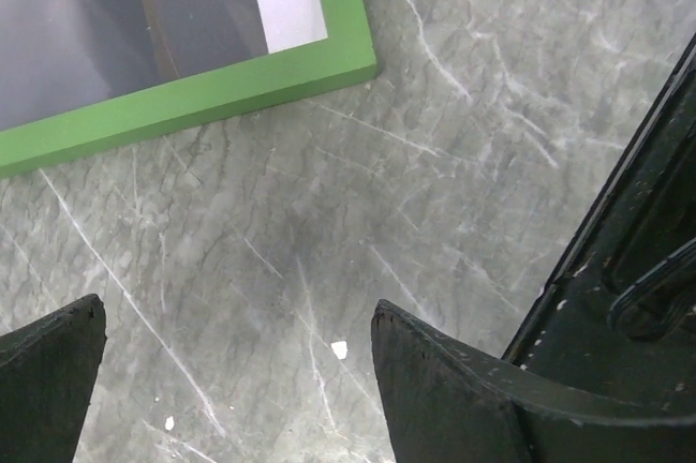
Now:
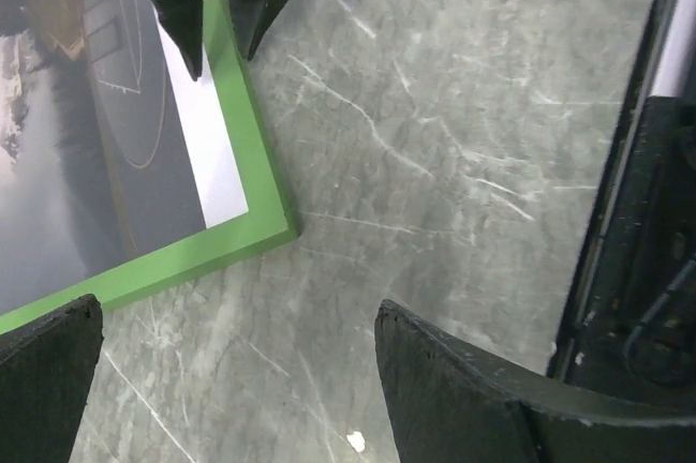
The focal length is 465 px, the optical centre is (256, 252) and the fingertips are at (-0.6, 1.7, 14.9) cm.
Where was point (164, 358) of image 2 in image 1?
[144, 239]
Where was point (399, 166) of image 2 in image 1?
[439, 81]
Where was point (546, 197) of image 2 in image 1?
[575, 148]
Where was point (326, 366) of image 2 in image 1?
[323, 274]
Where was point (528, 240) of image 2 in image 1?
[547, 187]
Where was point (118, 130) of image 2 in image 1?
out of view
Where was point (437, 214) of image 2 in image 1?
[466, 142]
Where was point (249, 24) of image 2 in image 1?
out of view
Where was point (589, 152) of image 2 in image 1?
[628, 111]
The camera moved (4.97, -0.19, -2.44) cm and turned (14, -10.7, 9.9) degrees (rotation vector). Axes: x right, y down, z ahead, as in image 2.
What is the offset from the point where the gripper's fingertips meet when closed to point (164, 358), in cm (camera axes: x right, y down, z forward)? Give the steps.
In image 1: (144, 239)
Lens distortion: small
Corrected for the turn = (144, 239) rotated by (-14, 10.7, -9.9) degrees = (240, 365)
Disparity in x = 240 - 164 = 76 px
Pixels from centre = 240 - 256 = -16 px
Depth = (focal length × move right - pixels from centre × move ahead) / disparity = (465 × 4.97 - (-16) × (-2.44)) / 76 = (2311.05 - 39.04) / 76 = 2272.01 / 76 = 29.9 cm
Right of the camera = (x - centre x) × depth / focal length = (164 - 256) × 29.9 / 465 = -5.9 cm
Down from the camera = (y - centre y) × depth / focal length = (358 - 252) × 29.9 / 465 = 6.8 cm
Offset = (right, down, depth) - fingertips = (-5.9, 6.8, 29.9) - (-0.6, 1.7, 14.9) = (-5.3, 5.1, 15.0) cm
Is that point where the fingertips would close? no
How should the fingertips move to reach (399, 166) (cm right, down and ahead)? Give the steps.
In image 1: (439, 81)
Lens distortion: small
Corrected for the turn = (439, 81) rotated by (-14, 10.7, -9.9) degrees = (507, 156)
Disparity in x = 507 - 399 = 108 px
Pixels from centre = 507 - 256 = 251 px
Depth = (focal length × move right - pixels from centre × move ahead) / disparity = (465 × 4.97 - 251 × (-2.44)) / 108 = (2311.05 - (-612.44)) / 108 = 2923.49 / 108 = 27.1 cm
Right of the camera = (x - centre x) × depth / focal length = (399 - 256) × 27.1 / 465 = 8.3 cm
Down from the camera = (y - centre y) × depth / focal length = (166 - 252) × 27.1 / 465 = -5.0 cm
Offset = (right, down, depth) - fingertips = (8.3, -5.0, 27.1) - (-0.6, 1.7, 14.9) = (8.9, -6.7, 12.2) cm
Is that point where the fingertips would close? no
